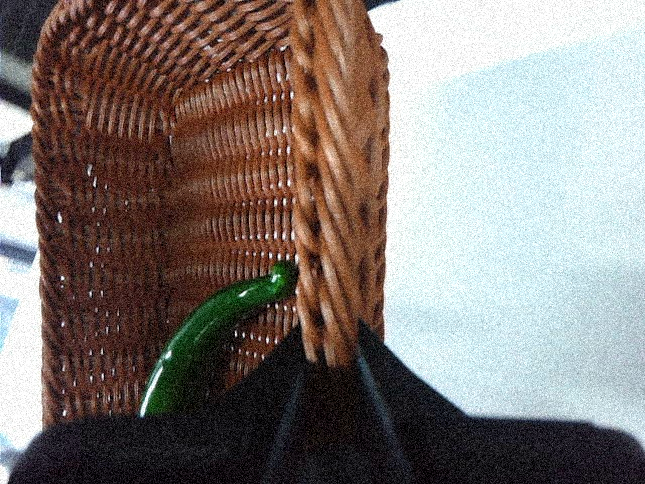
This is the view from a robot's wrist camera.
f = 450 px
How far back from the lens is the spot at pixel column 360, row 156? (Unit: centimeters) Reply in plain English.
It's about 11.0 cm away.
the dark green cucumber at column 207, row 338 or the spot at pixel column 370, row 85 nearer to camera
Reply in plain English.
The spot at pixel column 370, row 85, by the look of it.
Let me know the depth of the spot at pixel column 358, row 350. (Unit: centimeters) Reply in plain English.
10.9 cm, roughly.
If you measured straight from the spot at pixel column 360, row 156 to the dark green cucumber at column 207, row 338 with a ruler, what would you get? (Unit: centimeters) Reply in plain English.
Roughly 11.5 cm in a straight line.
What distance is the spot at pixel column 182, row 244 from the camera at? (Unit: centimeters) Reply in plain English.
Estimated at 24.2 cm.
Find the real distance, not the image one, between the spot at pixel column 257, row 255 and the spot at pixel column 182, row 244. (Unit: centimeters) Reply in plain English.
Best guess: 6.0 cm.
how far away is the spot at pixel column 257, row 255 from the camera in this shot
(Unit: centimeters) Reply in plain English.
That's 20.4 cm.
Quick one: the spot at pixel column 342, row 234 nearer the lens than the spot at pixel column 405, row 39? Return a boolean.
true
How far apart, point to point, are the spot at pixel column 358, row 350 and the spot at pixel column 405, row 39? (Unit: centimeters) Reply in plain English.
About 39.9 cm.
